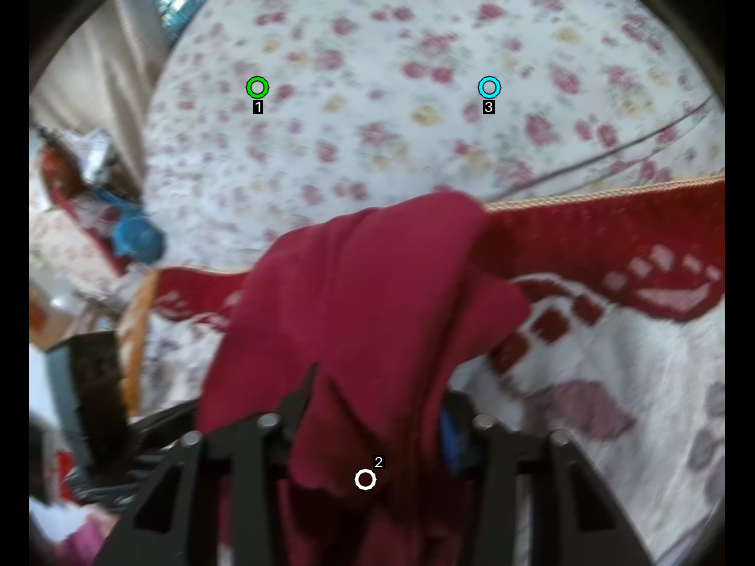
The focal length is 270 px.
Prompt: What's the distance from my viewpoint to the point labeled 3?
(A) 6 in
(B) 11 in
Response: A

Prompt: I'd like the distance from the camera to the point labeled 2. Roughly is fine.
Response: 3 in

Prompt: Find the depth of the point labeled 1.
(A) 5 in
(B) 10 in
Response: B

